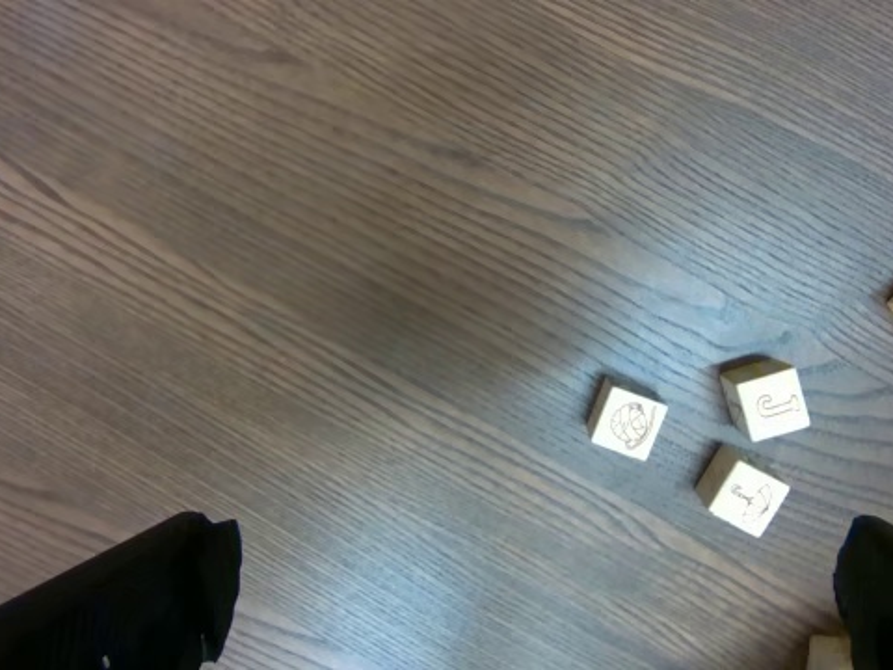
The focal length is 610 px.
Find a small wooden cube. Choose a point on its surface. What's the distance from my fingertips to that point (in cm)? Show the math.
Where the fingertips would meet: pixel (509, 550), depth ≈ 9.5 cm
Small wooden cube: pixel (761, 384), depth ≈ 28.9 cm
Forward = object depth - fingertip depth = 28.9 - 9.5 = 19.4 cm
Right of the fingertips ≈ 11.9 cm
Down from the fingertips ≈ -1.1 cm
Distance = √(forward² + right² + down²) = √(19.4² + 11.9² + (-1.1)²) = 22.8 cm
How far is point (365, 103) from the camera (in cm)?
31.2
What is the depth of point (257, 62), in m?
0.312
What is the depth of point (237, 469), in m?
0.341
